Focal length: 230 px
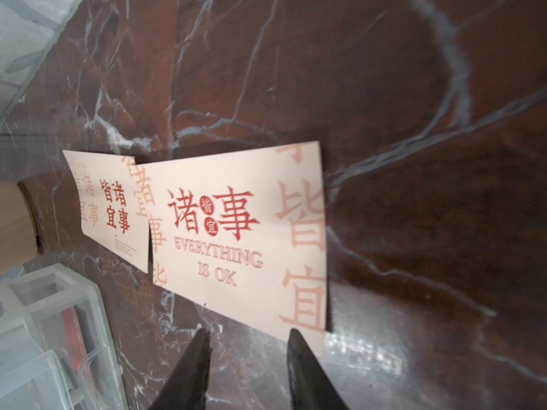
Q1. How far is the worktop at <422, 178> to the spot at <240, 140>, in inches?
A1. 3.1

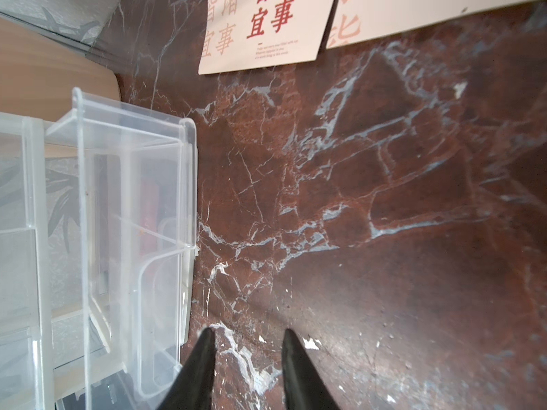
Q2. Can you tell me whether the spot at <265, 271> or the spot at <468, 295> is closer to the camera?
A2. spot at <468, 295>

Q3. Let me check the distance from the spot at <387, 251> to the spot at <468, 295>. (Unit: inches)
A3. 1.4

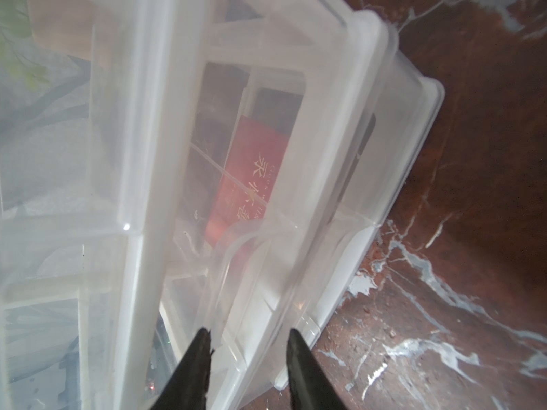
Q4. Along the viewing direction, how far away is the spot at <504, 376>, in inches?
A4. 4.6

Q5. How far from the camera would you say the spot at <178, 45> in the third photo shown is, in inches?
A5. 1.9

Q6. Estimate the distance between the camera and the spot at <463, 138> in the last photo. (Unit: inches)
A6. 5.0

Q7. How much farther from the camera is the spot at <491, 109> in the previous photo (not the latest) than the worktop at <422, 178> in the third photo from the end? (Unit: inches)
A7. 1.1

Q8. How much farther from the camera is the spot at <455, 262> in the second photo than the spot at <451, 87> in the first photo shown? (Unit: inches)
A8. 1.8

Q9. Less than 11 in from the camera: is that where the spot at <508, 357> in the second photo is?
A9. yep

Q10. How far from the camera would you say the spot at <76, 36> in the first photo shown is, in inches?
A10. 7.1

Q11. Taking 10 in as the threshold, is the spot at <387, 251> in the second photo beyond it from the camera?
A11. nope

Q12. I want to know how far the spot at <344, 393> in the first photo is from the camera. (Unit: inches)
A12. 4.7

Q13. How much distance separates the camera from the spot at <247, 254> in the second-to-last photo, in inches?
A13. 8.3

